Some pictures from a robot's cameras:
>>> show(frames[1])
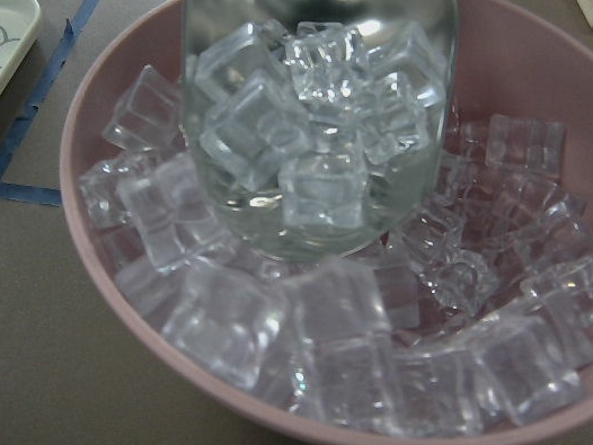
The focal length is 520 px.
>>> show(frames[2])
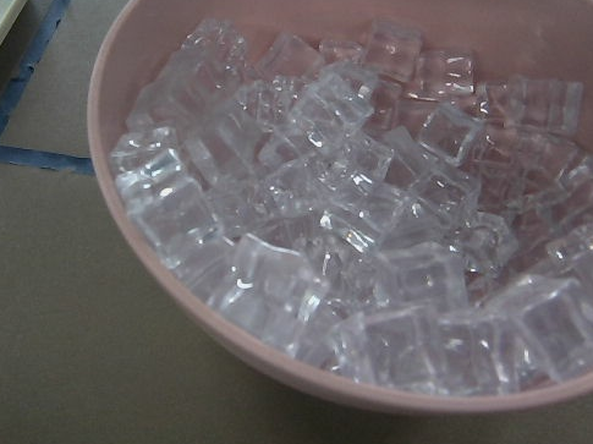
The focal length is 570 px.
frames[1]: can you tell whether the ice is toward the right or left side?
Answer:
left
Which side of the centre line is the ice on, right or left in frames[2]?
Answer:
right
